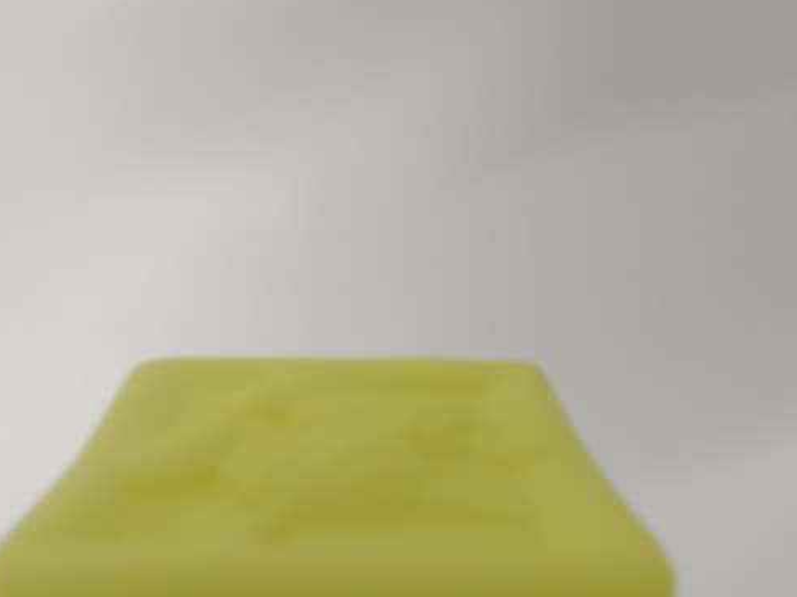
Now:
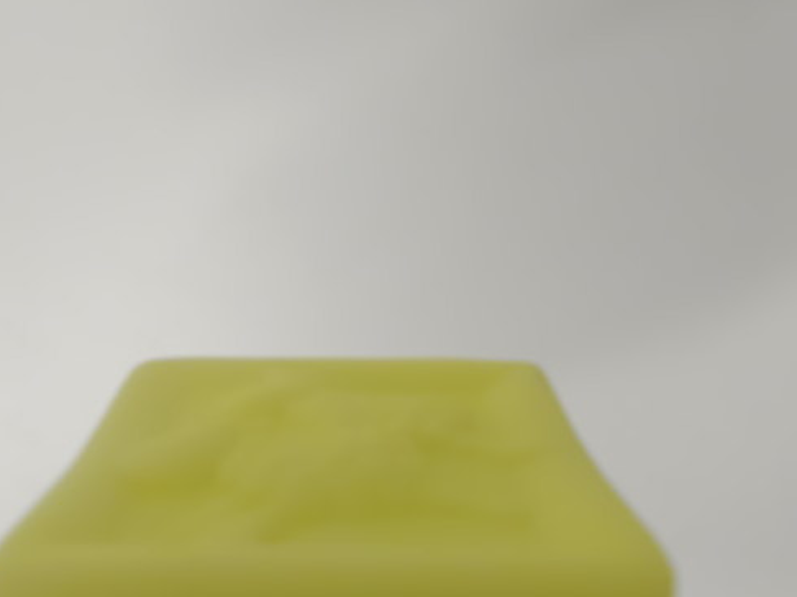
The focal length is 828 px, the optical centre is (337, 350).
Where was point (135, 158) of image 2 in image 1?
[64, 178]
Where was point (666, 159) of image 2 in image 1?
[773, 179]
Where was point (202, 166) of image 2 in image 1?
[153, 189]
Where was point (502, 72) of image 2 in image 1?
[555, 63]
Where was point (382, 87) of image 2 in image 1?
[394, 83]
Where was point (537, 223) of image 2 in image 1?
[598, 263]
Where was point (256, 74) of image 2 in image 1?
[224, 66]
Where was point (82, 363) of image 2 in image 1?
[2, 443]
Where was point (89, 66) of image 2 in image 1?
out of view
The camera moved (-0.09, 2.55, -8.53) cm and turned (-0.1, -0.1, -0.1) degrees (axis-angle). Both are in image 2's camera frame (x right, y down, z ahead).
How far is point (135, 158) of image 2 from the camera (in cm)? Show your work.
Same point in image 1: (64, 178)
Lens distortion: small
With the camera's turn undone = (64, 178) rotated by (0.1, 0.1, 0.1) degrees = (66, 176)
Shift in x = 66 - 135 = -69 px
Pixels from centre = 66 - 337 = -271 px
Depth = (focal length * move right - pixels from centre * move ahead) / shift = (828 * (-0.09) - (-271) * (-8.53)) / (-69) = (-74.52 - 2311.63) / (-69) = -2386.15 / (-69) = 34.6 cm
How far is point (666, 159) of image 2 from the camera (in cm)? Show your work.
Same point in image 1: (773, 179)
Lens distortion: small
With the camera's turn undone = (773, 179) rotated by (0.1, 0.1, 0.1) degrees = (775, 178)
Shift in x = 775 - 666 = 109 px
Pixels from centre = 775 - 337 = 438 px
Depth = (focal length * move right - pixels from centre * move ahead) / shift = (828 * (-0.09) - 438 * (-8.53)) / 109 = (-74.52 - (-3736.14)) / 109 = 3661.62 / 109 = 33.6 cm
